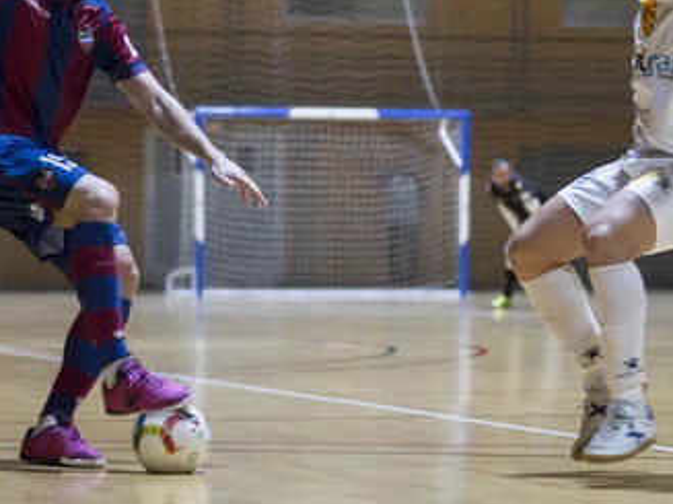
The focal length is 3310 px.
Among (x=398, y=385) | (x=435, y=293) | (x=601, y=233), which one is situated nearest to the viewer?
(x=601, y=233)

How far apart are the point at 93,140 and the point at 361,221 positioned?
3.77 m

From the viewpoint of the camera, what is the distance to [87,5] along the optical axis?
11.2 metres

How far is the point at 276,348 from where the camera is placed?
2203 centimetres

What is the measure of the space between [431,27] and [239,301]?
6976 mm

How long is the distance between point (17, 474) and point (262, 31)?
101 feet

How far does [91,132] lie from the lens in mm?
41879

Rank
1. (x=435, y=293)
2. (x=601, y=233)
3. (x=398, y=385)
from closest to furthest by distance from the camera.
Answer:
(x=601, y=233)
(x=398, y=385)
(x=435, y=293)

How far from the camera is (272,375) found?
17893 millimetres

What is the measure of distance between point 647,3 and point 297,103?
2986 centimetres

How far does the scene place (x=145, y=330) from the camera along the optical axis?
25430 mm

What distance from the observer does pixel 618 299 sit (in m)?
10.3

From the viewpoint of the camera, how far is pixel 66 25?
11.1 m

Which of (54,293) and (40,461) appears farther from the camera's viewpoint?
(54,293)

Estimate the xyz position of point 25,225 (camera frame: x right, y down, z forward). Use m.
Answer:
(-1.01, -0.09, 10.83)

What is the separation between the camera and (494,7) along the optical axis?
42596 mm

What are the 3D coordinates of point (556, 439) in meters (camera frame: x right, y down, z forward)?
(0.81, 0.69, 12.13)

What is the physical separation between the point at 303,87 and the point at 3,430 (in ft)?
93.3

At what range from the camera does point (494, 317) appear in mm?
30328

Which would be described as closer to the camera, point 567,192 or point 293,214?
point 567,192

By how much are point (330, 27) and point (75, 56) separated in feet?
98.6

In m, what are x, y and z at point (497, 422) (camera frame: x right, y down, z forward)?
(0.64, 0.68, 13.26)
